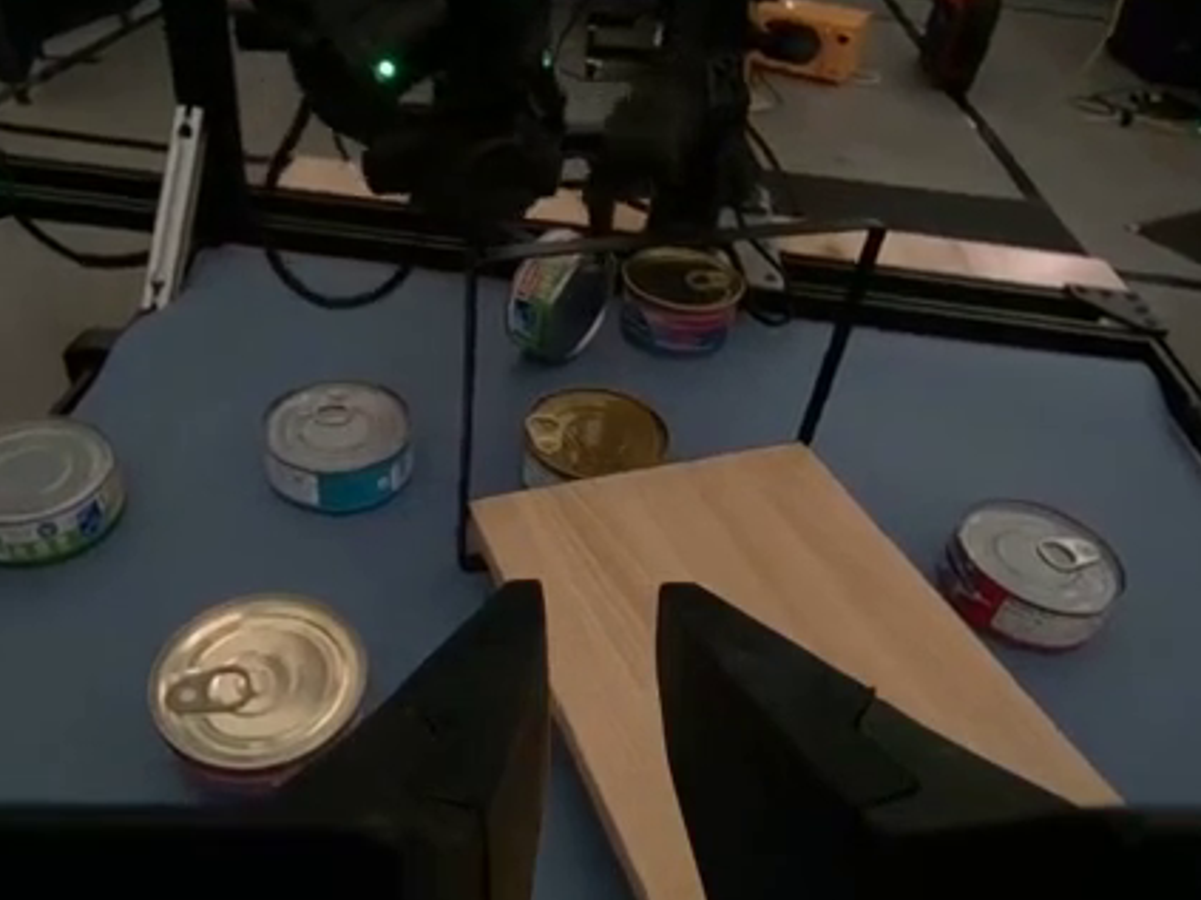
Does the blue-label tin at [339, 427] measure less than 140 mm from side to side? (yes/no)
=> yes
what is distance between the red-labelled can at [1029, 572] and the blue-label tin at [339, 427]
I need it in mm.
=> 372 mm
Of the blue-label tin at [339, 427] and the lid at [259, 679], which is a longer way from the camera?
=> the blue-label tin
